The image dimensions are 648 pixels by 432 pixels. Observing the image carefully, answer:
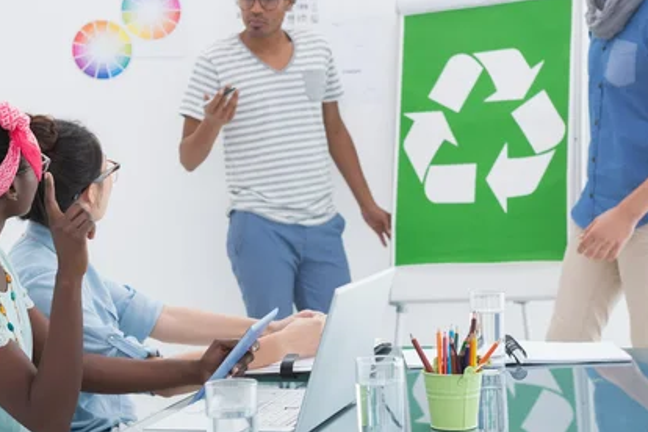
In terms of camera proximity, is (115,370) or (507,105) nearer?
(115,370)

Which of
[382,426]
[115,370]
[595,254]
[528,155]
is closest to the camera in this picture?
[382,426]

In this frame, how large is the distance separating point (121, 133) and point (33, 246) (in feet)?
6.33

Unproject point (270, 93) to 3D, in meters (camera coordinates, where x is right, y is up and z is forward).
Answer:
(-0.16, 0.37, 3.47)

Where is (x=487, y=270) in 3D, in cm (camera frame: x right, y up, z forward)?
(50, -16, 348)

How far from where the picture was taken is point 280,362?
1921 mm

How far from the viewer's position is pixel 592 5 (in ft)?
9.47

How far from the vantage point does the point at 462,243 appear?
11.5 ft

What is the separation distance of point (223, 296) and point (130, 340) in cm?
183

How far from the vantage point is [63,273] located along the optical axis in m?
1.71

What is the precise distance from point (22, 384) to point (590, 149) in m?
1.71

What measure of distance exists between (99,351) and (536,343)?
2.62 ft

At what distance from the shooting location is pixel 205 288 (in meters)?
3.92

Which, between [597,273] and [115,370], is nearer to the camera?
[115,370]

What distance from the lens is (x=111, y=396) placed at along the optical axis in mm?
2068

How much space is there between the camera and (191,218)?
3.91 m

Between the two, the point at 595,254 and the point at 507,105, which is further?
the point at 507,105

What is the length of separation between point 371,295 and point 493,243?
1794 mm

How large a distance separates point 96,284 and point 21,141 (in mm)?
514

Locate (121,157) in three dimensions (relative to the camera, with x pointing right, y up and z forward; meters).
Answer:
(-0.69, 0.20, 3.90)

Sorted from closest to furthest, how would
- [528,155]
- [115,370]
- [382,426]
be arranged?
[382,426]
[115,370]
[528,155]

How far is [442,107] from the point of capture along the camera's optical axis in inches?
139

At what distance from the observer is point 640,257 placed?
2.68m
